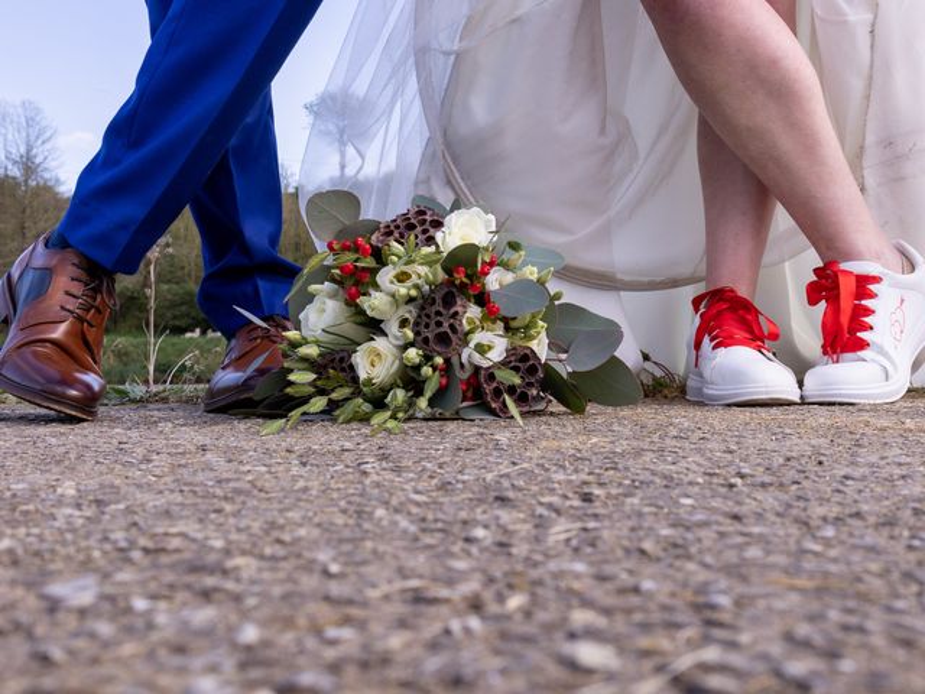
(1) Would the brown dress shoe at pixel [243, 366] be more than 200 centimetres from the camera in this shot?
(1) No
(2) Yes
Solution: (1) No
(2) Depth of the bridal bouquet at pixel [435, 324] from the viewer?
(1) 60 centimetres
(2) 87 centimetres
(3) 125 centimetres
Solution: (3) 125 centimetres
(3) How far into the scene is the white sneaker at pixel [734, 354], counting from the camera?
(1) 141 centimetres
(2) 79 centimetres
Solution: (1) 141 centimetres
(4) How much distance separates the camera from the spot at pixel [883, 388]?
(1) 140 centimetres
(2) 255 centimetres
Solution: (1) 140 centimetres
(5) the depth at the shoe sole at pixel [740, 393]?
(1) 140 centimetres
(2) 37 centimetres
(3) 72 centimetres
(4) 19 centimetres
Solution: (1) 140 centimetres
